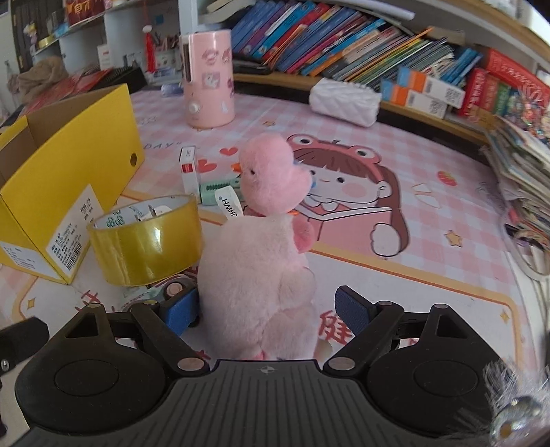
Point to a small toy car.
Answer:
(168, 292)

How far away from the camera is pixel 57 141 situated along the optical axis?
154 mm

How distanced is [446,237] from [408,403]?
261mm

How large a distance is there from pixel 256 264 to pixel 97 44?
1.357 m

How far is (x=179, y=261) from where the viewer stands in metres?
0.164

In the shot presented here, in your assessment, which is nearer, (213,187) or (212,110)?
(213,187)

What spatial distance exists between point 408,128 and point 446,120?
3.68 inches

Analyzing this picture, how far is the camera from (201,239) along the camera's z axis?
7.32 inches

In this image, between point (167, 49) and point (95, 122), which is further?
point (167, 49)

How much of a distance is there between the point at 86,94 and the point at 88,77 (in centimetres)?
55.1

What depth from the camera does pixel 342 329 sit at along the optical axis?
0.565 ft

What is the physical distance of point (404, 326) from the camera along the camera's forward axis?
80 mm

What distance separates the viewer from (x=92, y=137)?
0.204 metres

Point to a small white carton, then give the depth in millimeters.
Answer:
(189, 169), 228 millimeters

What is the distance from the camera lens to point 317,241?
9.00 inches

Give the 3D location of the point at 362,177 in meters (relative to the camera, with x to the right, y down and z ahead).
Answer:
(0.119, -0.063, 0.300)

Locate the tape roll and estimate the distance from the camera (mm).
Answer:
(148, 241), 148 mm

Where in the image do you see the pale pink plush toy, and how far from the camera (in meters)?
[258,275], 0.125 meters

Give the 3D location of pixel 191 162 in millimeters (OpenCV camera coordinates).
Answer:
(-69, -61, 224)

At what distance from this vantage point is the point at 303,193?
0.221 meters

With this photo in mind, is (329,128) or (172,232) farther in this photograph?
(329,128)

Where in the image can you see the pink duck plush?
(272, 179)
